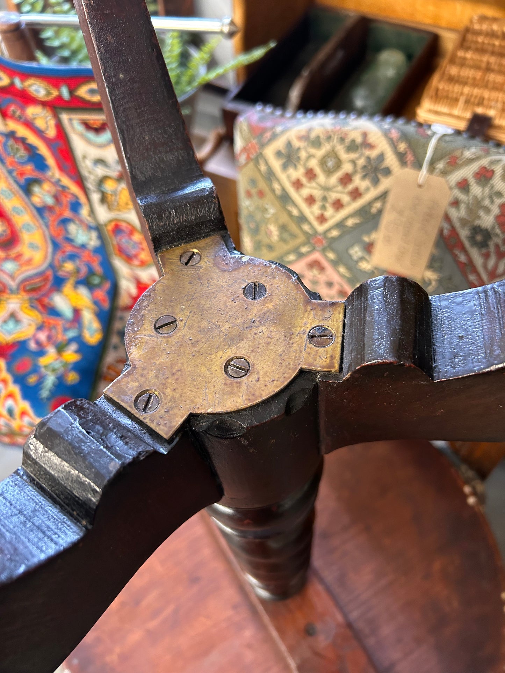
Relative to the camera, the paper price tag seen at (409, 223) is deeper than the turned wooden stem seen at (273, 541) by 0.247 m.
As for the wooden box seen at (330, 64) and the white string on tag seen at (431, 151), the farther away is the wooden box.
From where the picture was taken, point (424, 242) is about 0.762 m away.
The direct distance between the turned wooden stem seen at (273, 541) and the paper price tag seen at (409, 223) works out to 0.369 m.
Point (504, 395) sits 0.411 m from the camera.
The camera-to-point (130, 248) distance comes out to 0.896 m.
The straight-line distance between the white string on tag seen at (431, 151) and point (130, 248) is 0.351 m.
